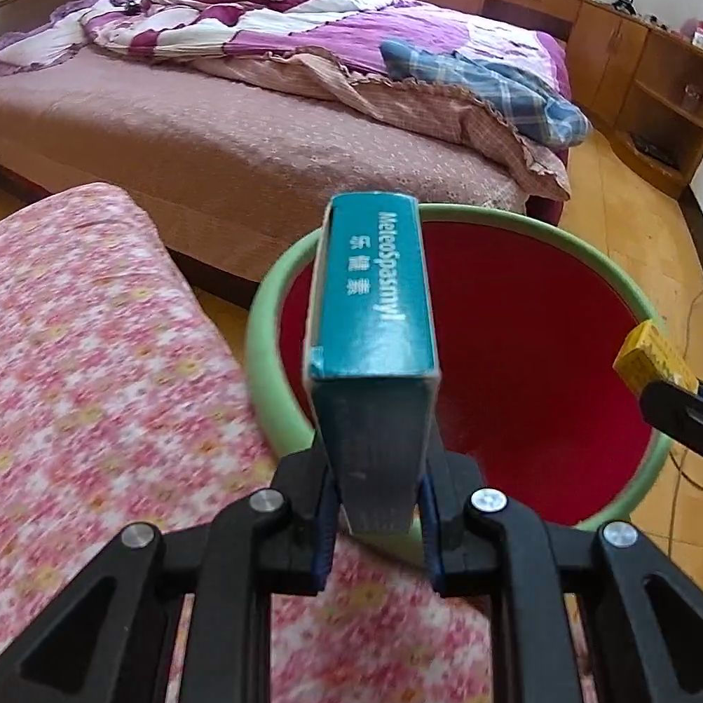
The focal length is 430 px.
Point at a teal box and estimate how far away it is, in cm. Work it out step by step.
Pixel: (371, 366)
Opposite edges: (304, 363), (437, 363)
Apparent size = 437 - 304 = 133 px
Real size: about 1.9 cm
Distance from the camera = focal length * real size / apparent size = 430 * 1.9 / 133 = 6.1 cm
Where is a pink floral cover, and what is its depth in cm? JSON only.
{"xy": [71, 378], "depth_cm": 18.6}
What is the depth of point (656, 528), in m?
0.710
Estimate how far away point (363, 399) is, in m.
0.062
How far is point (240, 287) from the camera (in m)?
0.809
